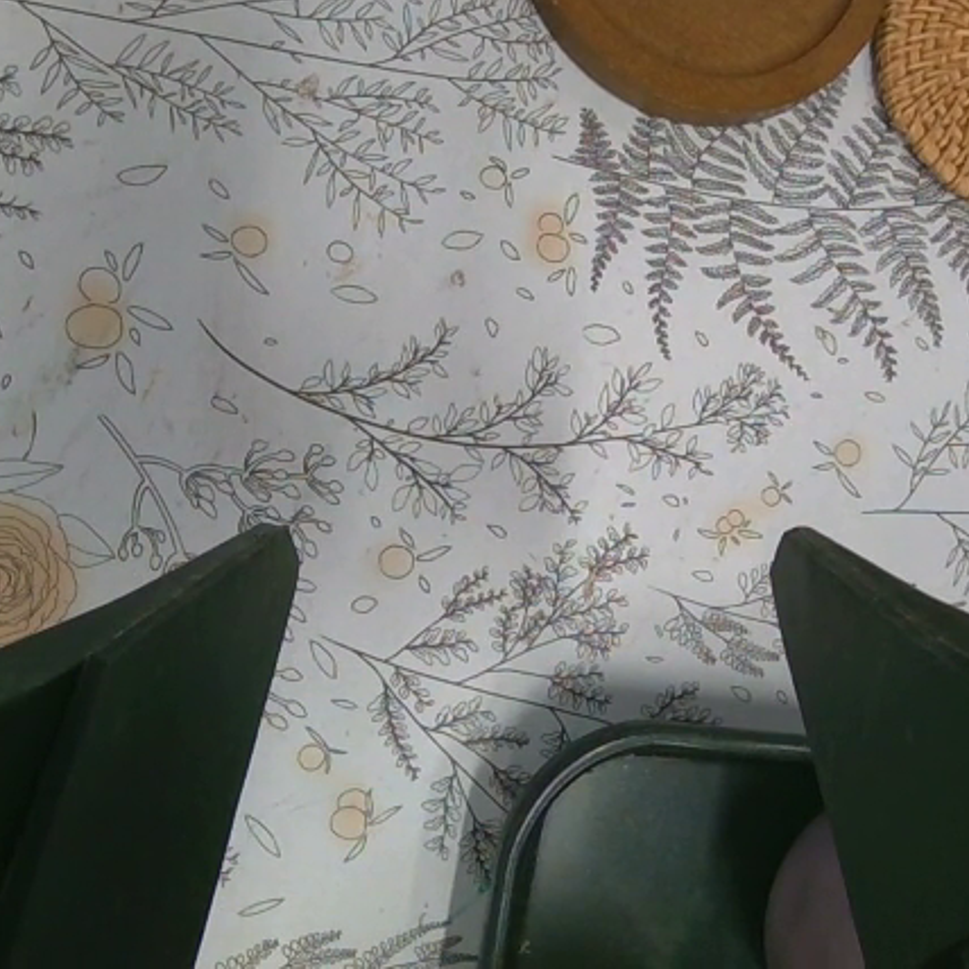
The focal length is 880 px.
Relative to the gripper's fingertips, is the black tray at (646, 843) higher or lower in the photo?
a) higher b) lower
b)
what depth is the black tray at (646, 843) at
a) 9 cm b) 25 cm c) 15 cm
b)
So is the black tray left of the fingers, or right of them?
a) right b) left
a)
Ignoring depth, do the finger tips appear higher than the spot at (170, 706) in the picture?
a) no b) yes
b)
